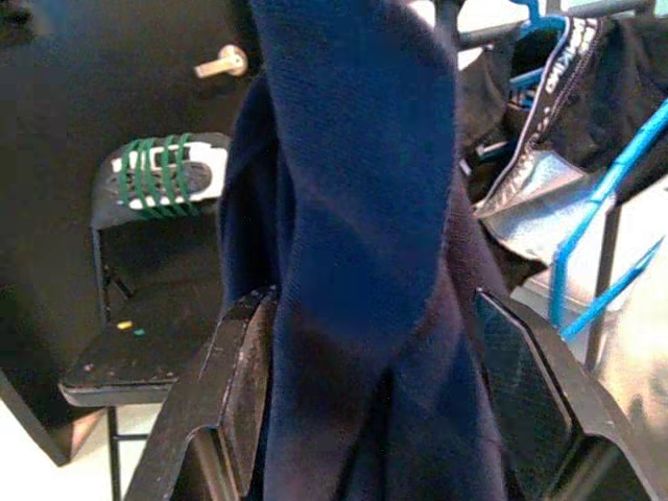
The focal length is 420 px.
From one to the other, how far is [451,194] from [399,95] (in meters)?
0.02

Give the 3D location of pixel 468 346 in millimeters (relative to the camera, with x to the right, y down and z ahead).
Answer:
(34, 26, 106)

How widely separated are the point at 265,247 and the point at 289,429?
0.154 ft

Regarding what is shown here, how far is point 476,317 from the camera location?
0.338 ft

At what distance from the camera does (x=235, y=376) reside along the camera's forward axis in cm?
7.6

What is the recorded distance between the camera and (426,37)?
0.246ft

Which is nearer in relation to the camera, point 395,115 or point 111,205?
point 395,115

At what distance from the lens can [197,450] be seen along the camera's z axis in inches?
2.58

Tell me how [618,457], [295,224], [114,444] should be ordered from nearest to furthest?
[618,457], [295,224], [114,444]

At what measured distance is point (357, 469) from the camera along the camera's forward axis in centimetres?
11.5

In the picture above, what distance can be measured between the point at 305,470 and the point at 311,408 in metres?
0.02

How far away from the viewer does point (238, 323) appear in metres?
0.09

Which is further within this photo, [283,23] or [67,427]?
[67,427]

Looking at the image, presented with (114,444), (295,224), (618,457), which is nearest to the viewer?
(618,457)

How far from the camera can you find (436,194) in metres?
0.08

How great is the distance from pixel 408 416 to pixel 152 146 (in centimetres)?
82.2

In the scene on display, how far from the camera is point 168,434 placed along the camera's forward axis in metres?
0.07

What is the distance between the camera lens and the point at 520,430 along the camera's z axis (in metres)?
0.08

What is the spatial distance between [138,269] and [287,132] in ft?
2.97

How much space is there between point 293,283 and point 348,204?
0.071 feet

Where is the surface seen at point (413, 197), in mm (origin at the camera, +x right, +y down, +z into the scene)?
(16, -9, 85)

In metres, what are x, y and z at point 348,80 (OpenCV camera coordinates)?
(0.003, -0.030, 0.077)
